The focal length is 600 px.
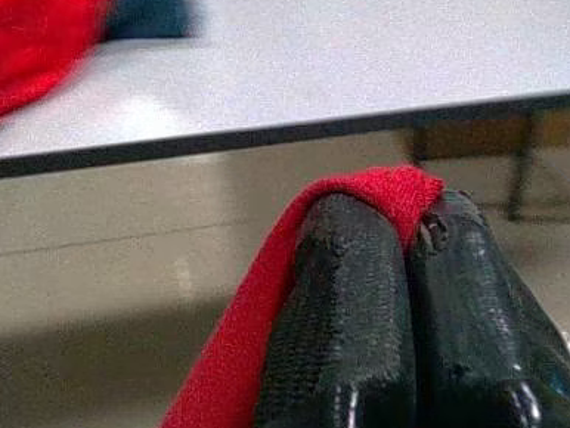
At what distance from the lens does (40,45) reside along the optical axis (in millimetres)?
453

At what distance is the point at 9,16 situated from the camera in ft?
1.453

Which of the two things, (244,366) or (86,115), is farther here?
(86,115)

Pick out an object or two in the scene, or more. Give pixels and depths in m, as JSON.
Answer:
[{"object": "red cloth", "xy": [359, 194], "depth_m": 0.082}]

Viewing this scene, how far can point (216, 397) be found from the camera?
0.076m

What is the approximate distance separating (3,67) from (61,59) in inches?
1.86

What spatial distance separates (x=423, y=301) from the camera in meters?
0.067

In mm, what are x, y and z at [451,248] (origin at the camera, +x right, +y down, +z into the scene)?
(20, 4, 71)

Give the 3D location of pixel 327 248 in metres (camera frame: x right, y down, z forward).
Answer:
(0.005, 0.004, 0.072)

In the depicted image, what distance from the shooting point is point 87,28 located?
0.487 metres

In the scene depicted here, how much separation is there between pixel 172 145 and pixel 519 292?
37.1cm

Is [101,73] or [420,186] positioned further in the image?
[101,73]

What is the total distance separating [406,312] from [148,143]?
1.214 feet

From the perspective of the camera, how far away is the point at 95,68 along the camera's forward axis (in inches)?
19.80

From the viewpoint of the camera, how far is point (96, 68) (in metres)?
0.503

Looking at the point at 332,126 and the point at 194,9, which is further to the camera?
the point at 194,9

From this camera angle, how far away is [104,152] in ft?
1.353
